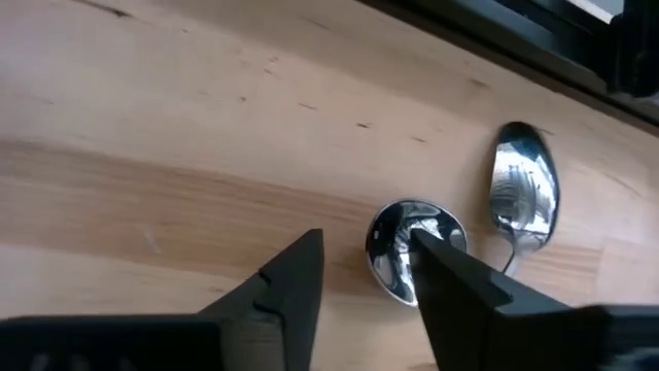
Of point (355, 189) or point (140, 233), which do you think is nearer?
point (140, 233)

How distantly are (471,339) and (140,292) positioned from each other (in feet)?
0.287

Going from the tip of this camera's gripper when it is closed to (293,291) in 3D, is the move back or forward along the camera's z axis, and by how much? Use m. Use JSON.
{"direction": "back", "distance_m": 0.044}

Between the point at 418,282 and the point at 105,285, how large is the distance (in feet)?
0.286

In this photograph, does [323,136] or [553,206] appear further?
[553,206]

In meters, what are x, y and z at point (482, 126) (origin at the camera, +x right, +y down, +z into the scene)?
(0.058, -0.023, 0.131)

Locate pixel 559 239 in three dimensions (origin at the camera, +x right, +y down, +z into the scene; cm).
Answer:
(9.9, 2.4, 14.7)

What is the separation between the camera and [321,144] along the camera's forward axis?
0.111 meters

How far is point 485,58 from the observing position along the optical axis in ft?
0.427

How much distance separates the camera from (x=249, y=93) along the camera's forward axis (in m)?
0.102

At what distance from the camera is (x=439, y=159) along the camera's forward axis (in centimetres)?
12.6

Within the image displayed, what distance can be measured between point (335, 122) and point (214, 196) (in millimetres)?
45

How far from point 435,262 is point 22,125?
0.109m

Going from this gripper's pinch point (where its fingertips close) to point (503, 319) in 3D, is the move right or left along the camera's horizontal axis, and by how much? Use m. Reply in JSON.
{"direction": "right", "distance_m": 0.018}

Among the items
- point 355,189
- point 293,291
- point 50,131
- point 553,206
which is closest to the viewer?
point 293,291

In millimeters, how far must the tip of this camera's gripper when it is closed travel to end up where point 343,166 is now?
26

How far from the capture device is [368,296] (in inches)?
4.67

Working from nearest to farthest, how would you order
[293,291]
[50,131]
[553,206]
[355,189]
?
[293,291] < [50,131] < [355,189] < [553,206]

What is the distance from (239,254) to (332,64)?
0.068 m

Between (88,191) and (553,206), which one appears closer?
(88,191)

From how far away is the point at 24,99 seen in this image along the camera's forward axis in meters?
0.084

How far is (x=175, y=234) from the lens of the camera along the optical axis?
9.7 centimetres

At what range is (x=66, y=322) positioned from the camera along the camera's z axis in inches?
1.37

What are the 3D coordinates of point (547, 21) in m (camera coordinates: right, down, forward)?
(0.077, -0.060, 0.121)

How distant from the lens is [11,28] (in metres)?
0.082

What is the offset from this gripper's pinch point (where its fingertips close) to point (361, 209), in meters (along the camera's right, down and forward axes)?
(-0.001, -0.010, 0.007)

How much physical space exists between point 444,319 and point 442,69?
0.089m
